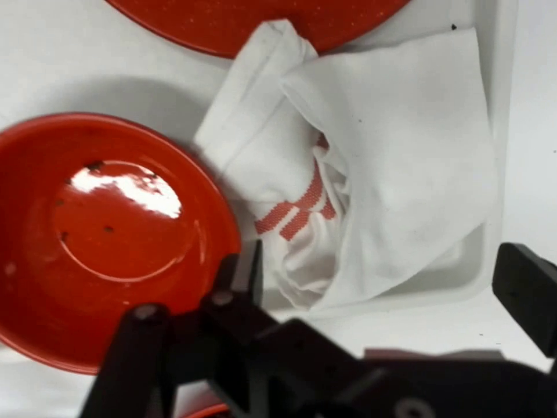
Distance from the white tray located at [464, 285] to the red bowl located at [88, 243] in cm? Leave out the unit. 27.8
Distance from the spot at pixel [360, 364] to the white towel located at [407, 157] in cm? Leave out the unit. 21.2
Distance from the spot at pixel [534, 131] to the spot at pixel [293, 160] in cm? Leave out the unit. 18.3
Distance from the spot at pixel [465, 226] to the spot at pixel [465, 85] in cm? Leave out the unit. 9.8
Distance from the spot at pixel [480, 83] to the spot at pixel [131, 327] in cm? Leave out the unit. 25.7
closer one? the white towel located at [407, 157] / the white tray located at [464, 285] white towel
Range to the red bowl located at [88, 243] in cm? Leave out the unit. 30.5
Depth of the spot at pixel [293, 160] from the viewer in cm? Leave out the unit. 25.6
